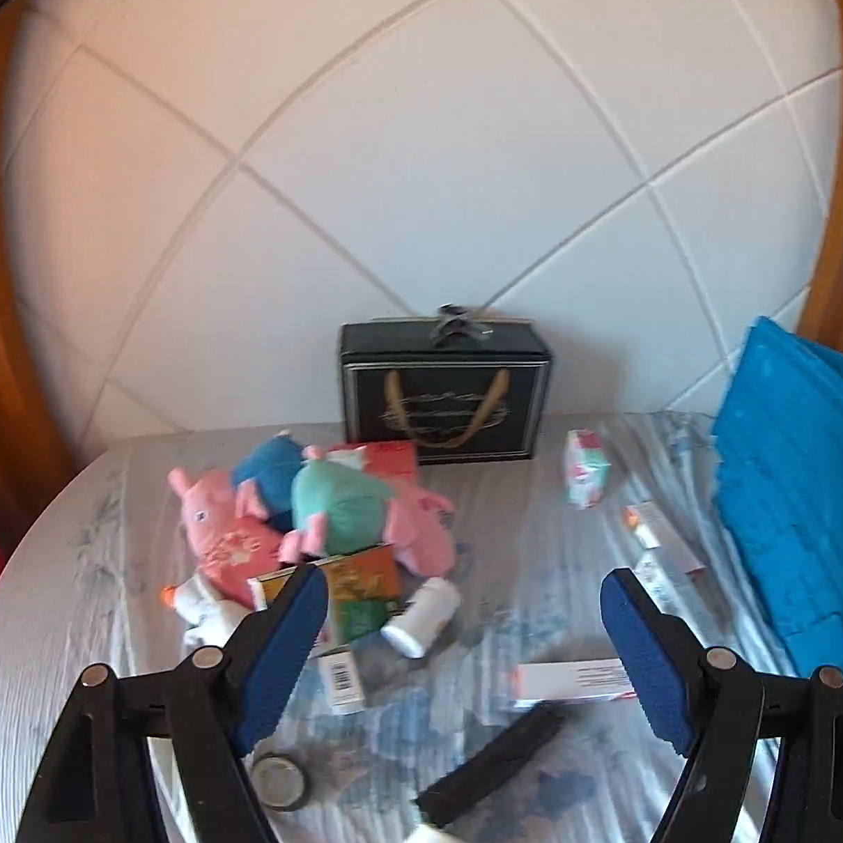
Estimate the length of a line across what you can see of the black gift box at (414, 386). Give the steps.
True size: about 28.7 cm
Edges: (341, 390), (548, 380)
Apparent size = sqrt((548 - 341)^2 + (390 - 380)^2) = 207 px
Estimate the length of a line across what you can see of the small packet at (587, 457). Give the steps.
True size: about 11.8 cm
Edges: (587, 429), (587, 508)
Apparent size = 508 - 429 = 79 px
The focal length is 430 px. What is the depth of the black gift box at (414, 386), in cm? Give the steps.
Depth = focal length * true size / apparent size = 430 * 28.7 / 207 = 59.6 cm
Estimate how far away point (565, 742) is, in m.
0.334
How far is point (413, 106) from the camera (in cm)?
44.5
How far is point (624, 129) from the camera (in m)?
0.483
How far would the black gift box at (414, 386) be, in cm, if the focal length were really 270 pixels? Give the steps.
Depth = focal length * true size / apparent size = 270 * 28.7 / 207 = 37.4 cm
